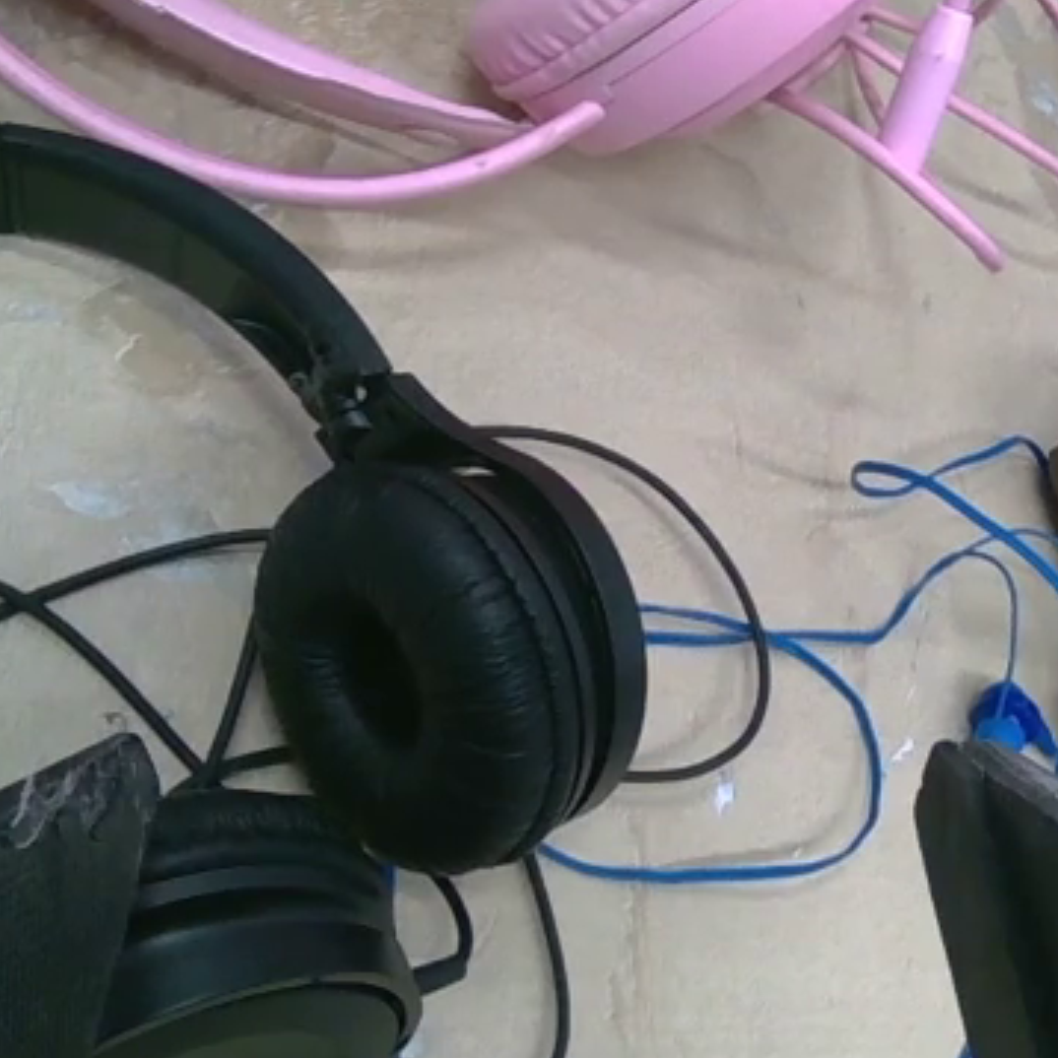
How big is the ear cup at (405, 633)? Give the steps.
Actual span ≈ 6.6 cm
Edge pixels: (326, 474), (516, 854)
Span in the image = sqrt((516 - 326)^2 + (854 - 474)^2) = 425 px
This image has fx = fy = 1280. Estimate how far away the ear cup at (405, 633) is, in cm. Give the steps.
Depth = focal length * actual span / span in the image = 1280 * 6.6 / 425 = 19.9 cm
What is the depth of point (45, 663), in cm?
21.6
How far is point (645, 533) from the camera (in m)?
0.286
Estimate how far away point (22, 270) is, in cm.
23.0
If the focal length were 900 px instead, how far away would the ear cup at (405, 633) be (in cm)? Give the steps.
Depth = focal length * actual span / span in the image = 900 * 6.6 / 425 = 14.0 cm
